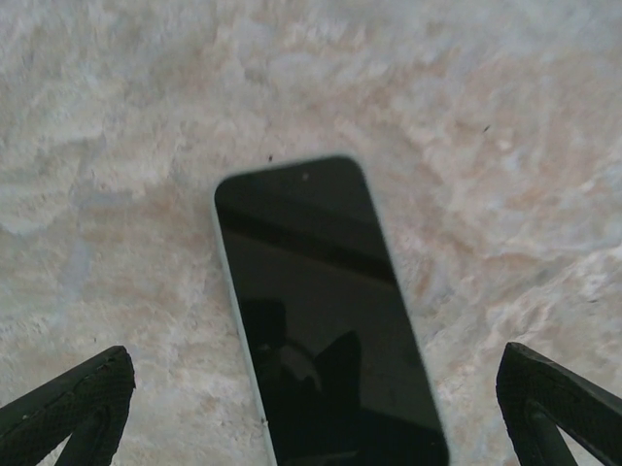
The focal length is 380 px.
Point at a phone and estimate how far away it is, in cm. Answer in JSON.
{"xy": [340, 381], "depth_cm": 15.8}
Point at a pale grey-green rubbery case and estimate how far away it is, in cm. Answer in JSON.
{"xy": [275, 165], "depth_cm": 18.0}
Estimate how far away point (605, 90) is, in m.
0.232
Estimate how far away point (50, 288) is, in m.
0.155
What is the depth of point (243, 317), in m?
0.156
